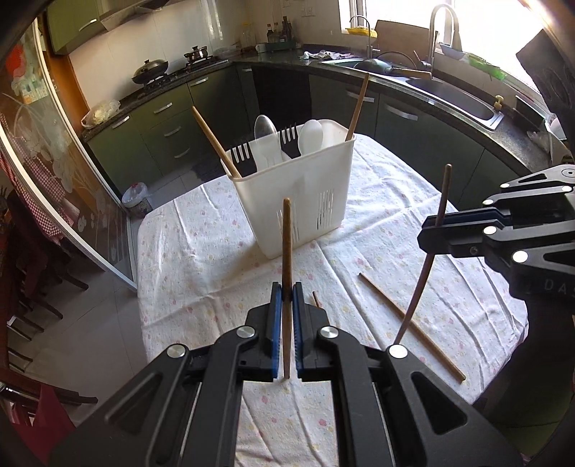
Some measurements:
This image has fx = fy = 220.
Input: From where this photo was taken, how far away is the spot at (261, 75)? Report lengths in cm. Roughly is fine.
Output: 114 centimeters.
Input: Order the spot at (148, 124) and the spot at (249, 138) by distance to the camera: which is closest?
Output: The spot at (148, 124).
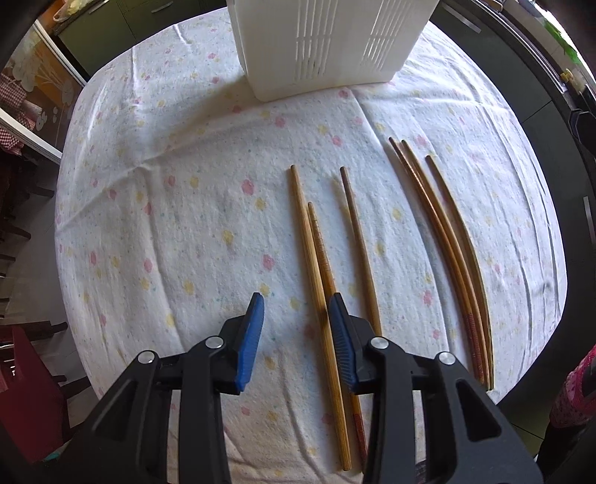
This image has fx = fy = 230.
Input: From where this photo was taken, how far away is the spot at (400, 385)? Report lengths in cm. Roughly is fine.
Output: 5 centimeters.
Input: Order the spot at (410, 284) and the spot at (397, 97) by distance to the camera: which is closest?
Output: The spot at (410, 284).
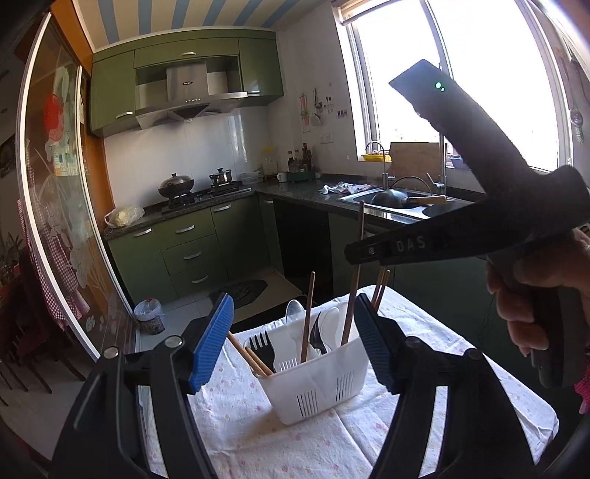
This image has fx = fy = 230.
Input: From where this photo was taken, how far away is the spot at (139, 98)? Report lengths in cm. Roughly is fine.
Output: 145 centimeters.
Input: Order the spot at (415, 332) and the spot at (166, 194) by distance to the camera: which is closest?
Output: The spot at (415, 332).
